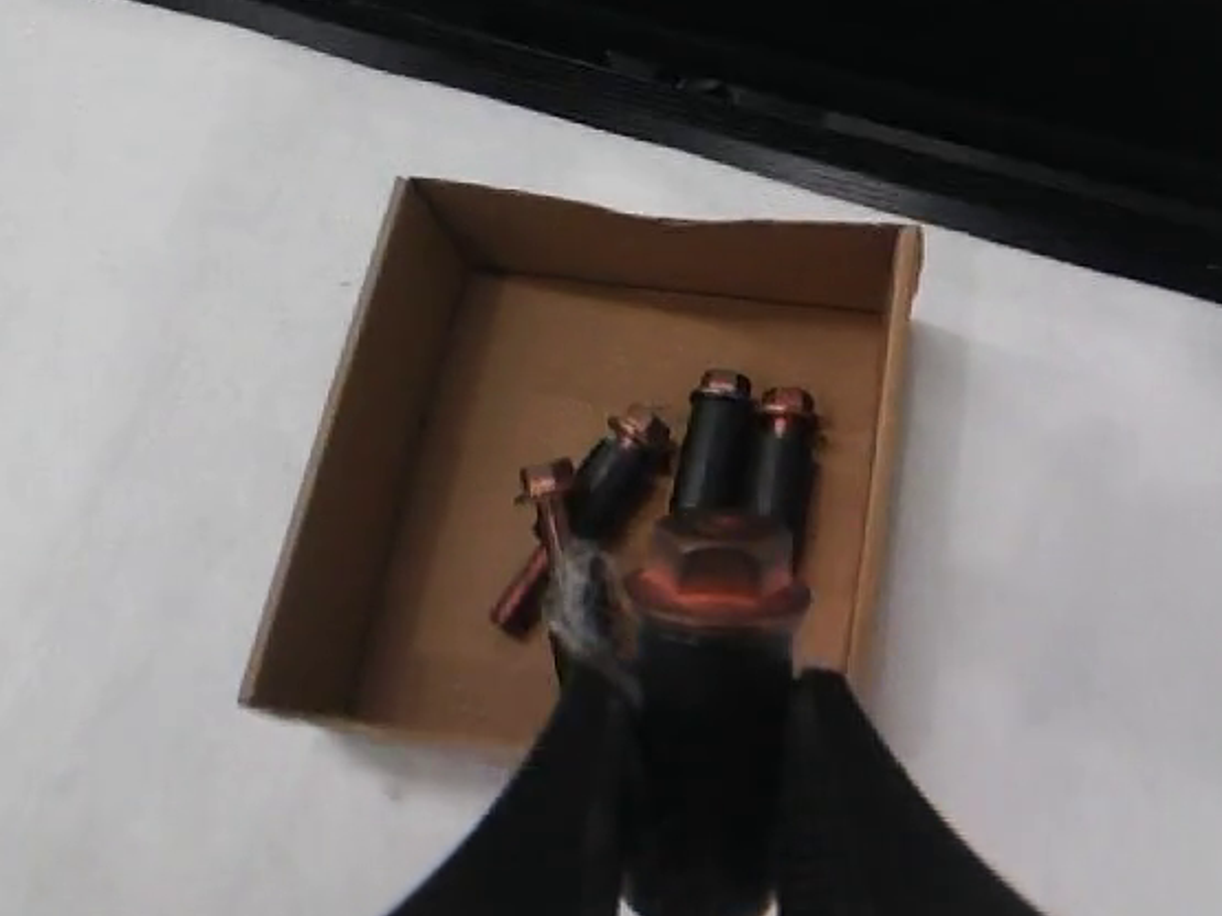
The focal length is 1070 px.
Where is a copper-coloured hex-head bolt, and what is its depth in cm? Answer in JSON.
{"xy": [718, 571], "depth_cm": 10.9}
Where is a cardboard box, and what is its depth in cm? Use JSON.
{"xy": [518, 315], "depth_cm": 34.6}
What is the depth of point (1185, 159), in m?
0.316
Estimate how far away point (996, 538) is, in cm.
30.6
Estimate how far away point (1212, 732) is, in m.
0.282
